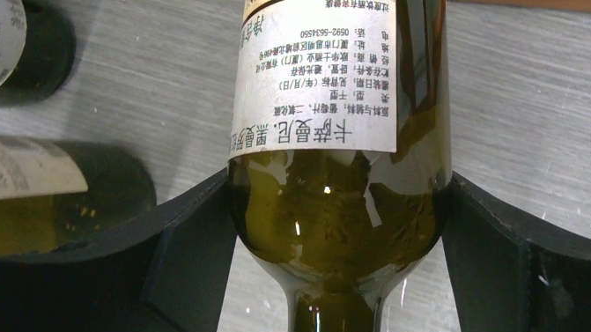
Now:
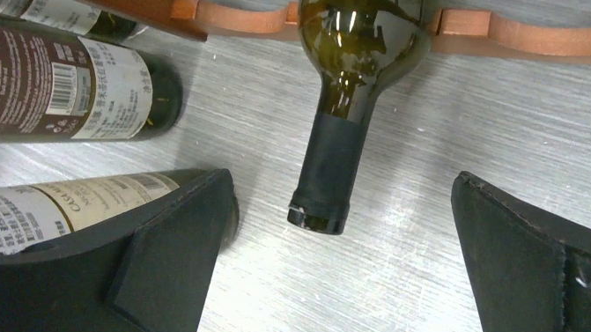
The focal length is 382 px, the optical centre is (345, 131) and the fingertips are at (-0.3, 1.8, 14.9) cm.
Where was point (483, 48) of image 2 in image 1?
out of view
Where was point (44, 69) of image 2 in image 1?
out of view
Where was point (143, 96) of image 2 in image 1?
[9, 30]
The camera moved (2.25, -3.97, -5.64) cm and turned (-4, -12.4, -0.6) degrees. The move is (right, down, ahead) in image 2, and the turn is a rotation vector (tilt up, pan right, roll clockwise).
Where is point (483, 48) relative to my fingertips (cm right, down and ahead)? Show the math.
Same point in image 1: out of view, so can't triangulate
Depth by eye ≈ 22.4 cm
Right of the camera = (x − centre x) × depth ÷ focal length = (483 − 345) × 22.4 ÷ 382 = 8.1 cm
Down from the camera = (y − centre y) × depth ÷ focal length = (48 − 131) × 22.4 ÷ 382 = -4.9 cm
Offset = (right, down, depth) − fingertips = (8.1, -4.9, 22.4) − (-0.3, 1.8, 14.9) = (8.4, -6.7, 7.5) cm
Between the fingers? no
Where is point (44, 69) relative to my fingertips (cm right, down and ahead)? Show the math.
Same point in image 1: out of view, so can't triangulate
Depth by eye ≈ 20.6 cm
Right of the camera ≈ -16.5 cm
Down from the camera ≈ -3.4 cm
Offset = (right, down, depth) − fingertips = (-16.5, -3.4, 20.6) − (-0.3, 1.8, 14.9) = (-16.2, -5.2, 5.7) cm
Between the fingers? no
